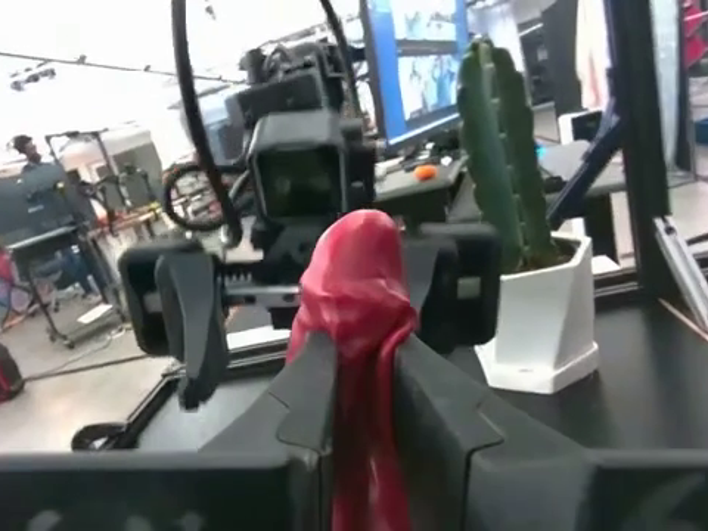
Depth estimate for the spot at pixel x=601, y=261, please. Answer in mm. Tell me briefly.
Maybe 721 millimetres.
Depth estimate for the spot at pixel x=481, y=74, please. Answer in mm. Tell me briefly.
Maybe 431 millimetres.
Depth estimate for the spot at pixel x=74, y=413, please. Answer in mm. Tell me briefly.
Maybe 2597 millimetres.
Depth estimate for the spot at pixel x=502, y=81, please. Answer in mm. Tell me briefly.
Maybe 430 millimetres.
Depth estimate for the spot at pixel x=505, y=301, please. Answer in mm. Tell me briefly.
Maybe 484 millimetres.
